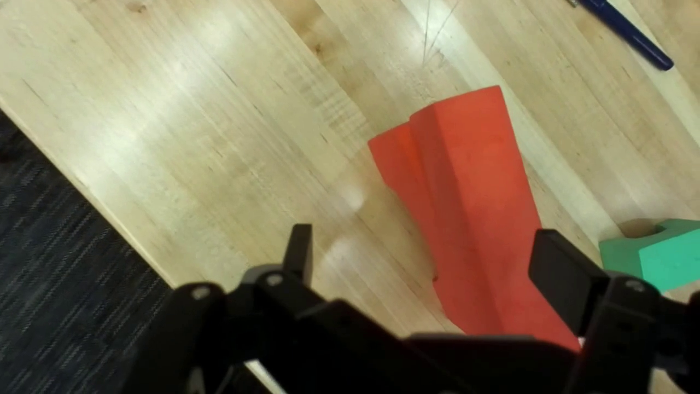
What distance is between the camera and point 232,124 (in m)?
0.286

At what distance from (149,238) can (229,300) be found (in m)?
0.196

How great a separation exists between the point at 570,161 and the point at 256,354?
309 mm

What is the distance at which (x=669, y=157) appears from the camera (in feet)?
1.124

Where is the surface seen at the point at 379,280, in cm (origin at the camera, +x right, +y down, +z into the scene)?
(2.2, 6.3, 30.3)

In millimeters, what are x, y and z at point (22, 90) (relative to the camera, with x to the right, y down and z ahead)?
(-217, -71, 265)

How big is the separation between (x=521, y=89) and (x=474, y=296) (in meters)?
0.190

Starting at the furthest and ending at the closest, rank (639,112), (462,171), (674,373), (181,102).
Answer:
1. (639,112)
2. (181,102)
3. (462,171)
4. (674,373)

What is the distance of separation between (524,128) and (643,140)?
0.108m

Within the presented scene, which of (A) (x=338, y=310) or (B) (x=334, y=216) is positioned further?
(B) (x=334, y=216)

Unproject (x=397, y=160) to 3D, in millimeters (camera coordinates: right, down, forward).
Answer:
(29, -22, 246)

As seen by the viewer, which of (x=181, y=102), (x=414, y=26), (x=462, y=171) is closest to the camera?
(x=462, y=171)

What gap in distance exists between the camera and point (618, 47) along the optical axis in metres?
0.332

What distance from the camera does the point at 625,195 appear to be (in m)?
0.337

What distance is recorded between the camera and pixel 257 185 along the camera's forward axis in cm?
28.8

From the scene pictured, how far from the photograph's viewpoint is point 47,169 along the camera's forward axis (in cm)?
119.6

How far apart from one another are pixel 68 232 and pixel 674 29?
1.430 meters

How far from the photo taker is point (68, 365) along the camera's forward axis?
3.900 feet

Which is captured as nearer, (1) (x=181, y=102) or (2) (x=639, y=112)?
(1) (x=181, y=102)

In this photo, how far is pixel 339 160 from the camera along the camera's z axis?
0.978 feet

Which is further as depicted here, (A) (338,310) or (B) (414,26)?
(B) (414,26)

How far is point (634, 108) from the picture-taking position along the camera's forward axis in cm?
33.6
